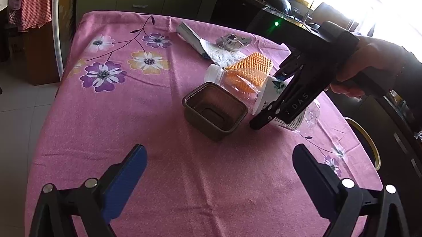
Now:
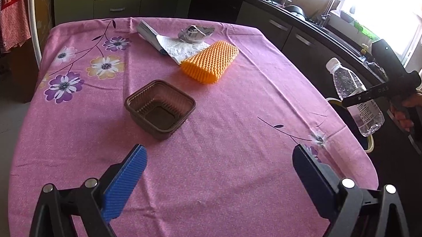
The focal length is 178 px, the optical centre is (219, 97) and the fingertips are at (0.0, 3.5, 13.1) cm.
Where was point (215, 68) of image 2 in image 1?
[255, 79]
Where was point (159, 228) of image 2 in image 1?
[215, 225]
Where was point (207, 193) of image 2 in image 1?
[257, 192]
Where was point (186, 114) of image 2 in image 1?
[239, 118]
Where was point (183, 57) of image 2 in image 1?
[225, 64]
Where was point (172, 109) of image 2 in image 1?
[223, 112]
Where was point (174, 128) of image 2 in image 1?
[232, 131]
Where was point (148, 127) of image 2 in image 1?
[206, 127]
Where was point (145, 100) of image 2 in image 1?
[196, 101]
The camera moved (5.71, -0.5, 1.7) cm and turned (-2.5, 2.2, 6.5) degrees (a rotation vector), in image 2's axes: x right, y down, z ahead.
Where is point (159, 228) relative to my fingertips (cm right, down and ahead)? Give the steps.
Same point in image 1: (215, 225)
Lens distortion: too large to triangulate
Depth ≈ 11.8 cm
Right of the camera ≈ -5.3 cm
Down from the camera ≈ 11.5 cm
From the fingertips = (right, down, depth) - fingertips = (-5.3, 11.5, 11.8) - (0.0, 3.5, 13.1) = (-5.3, 8.0, -1.3) cm
Would the fingertips close on that exact spot? no
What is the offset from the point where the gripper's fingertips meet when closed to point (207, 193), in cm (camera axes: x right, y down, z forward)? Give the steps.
Same point in image 1: (257, 192)
Lens distortion: too large to triangulate
Depth ≈ 15.9 cm
Right of the camera ≈ -1.2 cm
Down from the camera ≈ 9.6 cm
From the fingertips = (right, down, depth) - fingertips = (-1.2, 9.6, 15.9) - (0.0, 3.5, 13.1) = (-1.2, 6.1, 2.8) cm
Would the fingertips close on that exact spot? no
